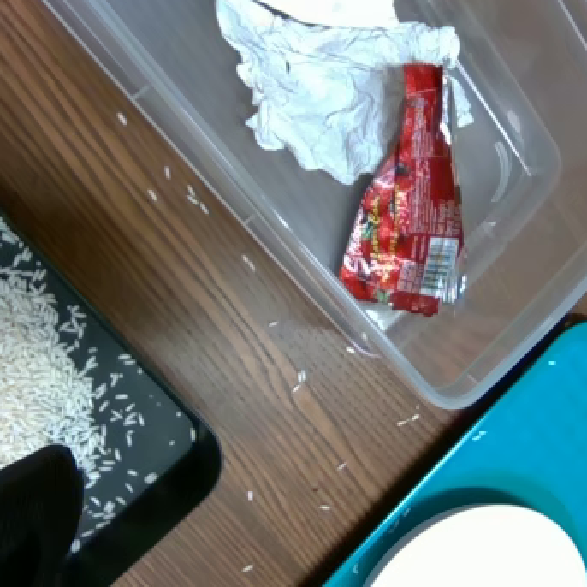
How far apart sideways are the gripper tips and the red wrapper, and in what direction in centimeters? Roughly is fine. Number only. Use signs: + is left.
-3

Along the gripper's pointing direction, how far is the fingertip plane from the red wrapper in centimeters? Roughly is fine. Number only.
22

